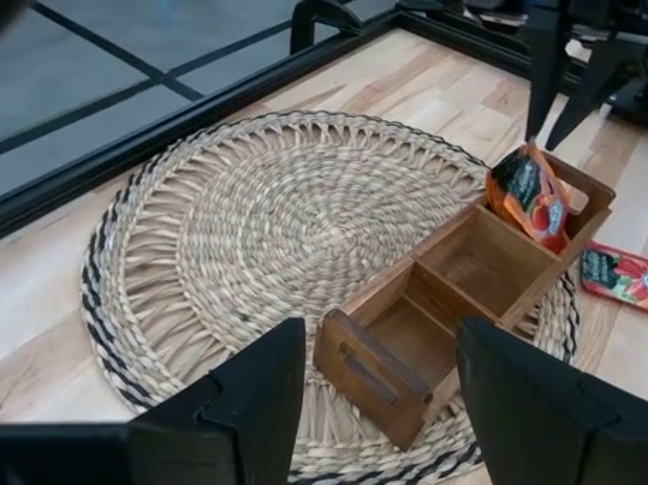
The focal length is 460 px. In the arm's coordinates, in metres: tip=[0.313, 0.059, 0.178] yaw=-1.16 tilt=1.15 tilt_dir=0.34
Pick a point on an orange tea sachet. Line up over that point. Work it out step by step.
Orange tea sachet: at (527, 191)
Going straight down, the gripper lands: below the image
Error right in the image ≈ 0.139 m
Error up in the image ≈ 0.209 m
Image right, in the arm's axes = (cos(yaw), sin(yaw)) = (cos(-1.16), sin(-1.16)) = (0.399, -0.917)
Image up, in the arm's axes = (-sin(yaw), cos(yaw)) = (0.917, 0.399)
Move = error right × image right + error up × image up = 0.139 × (0.399, -0.917) + 0.209 × (0.917, 0.399) = (0.247, -0.044) m
New position = tip + move = (0.313, 0.059) + (0.247, -0.044) = (0.560, 0.015) m
Distance to move = √(0.247² + (-0.044)²) = 0.251 m
Lined up before the move (within 0.02 m)? 0.251 ≥ 0.02, so no
